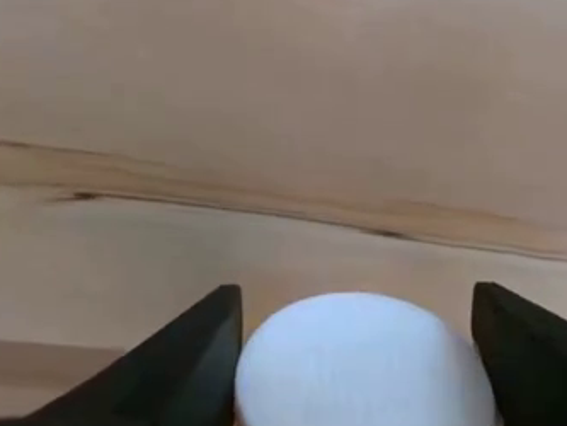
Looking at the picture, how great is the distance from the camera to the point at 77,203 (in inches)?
3.94

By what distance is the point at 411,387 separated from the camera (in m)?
0.084

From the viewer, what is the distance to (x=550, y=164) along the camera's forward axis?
10.6 cm

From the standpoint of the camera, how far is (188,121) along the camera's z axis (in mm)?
94

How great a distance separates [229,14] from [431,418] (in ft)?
0.225

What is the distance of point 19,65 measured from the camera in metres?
0.087

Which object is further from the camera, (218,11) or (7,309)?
(7,309)

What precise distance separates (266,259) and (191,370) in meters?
0.040

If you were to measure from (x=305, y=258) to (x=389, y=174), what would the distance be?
0.078 ft

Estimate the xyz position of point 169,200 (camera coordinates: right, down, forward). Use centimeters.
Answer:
(-2.1, -0.2, 10.2)

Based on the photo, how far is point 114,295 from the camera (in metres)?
0.111

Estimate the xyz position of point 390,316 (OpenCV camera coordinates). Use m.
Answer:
(0.019, 0.018, 0.095)

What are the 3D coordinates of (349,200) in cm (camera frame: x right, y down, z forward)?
(1.3, -0.2, 10.5)

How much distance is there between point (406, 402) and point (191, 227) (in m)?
0.050

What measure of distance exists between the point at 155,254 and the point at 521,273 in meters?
0.078

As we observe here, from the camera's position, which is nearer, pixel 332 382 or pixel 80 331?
pixel 332 382

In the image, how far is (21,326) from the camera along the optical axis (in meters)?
0.112

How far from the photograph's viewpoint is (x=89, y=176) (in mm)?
98

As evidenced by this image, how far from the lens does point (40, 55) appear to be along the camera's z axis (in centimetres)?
8.7

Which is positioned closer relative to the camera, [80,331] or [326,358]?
[326,358]
